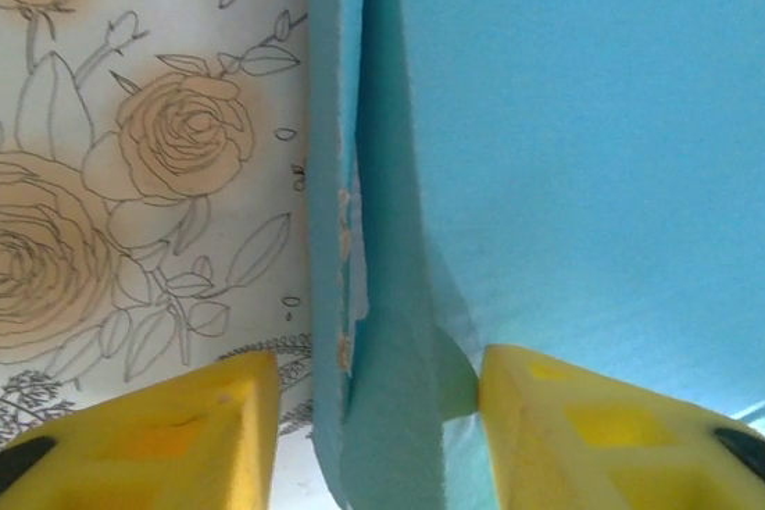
Would you say the sheet at column 114, row 17 is left or right of the gripper? left
How far forward, along the gripper's axis, is the sheet at column 114, row 17 from the tips of the jaws in cm? A rough figure will do. 3
I'd like to know the vertical offset, gripper frame, from my fingers' line to the sheet at column 114, row 17. Answer in cm. A rough figure will do. Count down as positive. -5
